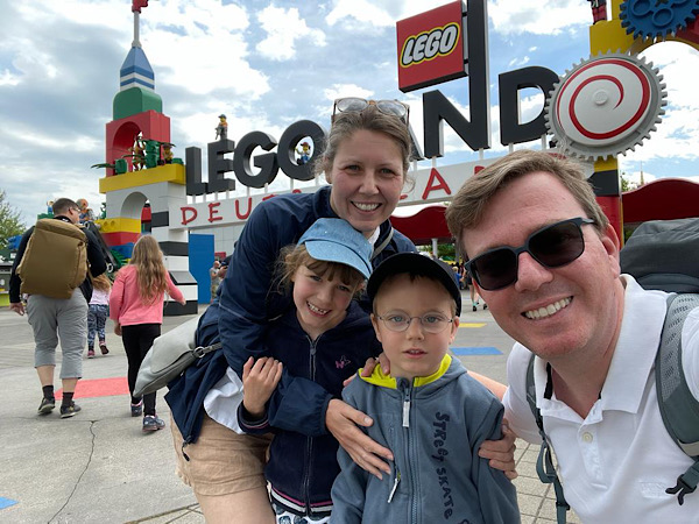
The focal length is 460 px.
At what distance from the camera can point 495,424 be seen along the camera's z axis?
4.86ft

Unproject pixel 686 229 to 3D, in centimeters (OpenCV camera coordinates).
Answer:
(92, -9, 124)

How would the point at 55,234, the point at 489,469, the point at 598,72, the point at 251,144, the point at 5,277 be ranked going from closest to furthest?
the point at 489,469 → the point at 55,234 → the point at 598,72 → the point at 251,144 → the point at 5,277

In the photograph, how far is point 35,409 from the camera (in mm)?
4883

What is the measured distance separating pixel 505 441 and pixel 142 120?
61.1 feet

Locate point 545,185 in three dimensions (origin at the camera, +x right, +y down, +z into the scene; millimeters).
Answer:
(523, -203, 1217)

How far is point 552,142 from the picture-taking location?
830 cm

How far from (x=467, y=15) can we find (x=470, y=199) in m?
13.9

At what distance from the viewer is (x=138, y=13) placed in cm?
1902

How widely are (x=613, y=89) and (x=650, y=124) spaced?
784 mm

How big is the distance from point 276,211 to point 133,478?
99.0 inches

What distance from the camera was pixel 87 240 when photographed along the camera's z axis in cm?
489

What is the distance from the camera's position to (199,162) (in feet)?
55.7

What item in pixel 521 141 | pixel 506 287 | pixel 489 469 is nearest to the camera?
pixel 506 287

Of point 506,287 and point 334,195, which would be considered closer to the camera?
point 506,287

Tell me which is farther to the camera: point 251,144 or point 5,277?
point 5,277

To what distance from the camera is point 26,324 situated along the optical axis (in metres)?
14.2

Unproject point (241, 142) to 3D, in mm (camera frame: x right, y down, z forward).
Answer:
(-3838, -4253, 16266)

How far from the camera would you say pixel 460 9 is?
13055 millimetres

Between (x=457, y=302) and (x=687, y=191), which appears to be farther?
(x=687, y=191)

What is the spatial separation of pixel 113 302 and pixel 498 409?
4.22 m

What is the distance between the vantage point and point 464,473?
144 centimetres

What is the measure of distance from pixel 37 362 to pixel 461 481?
478cm
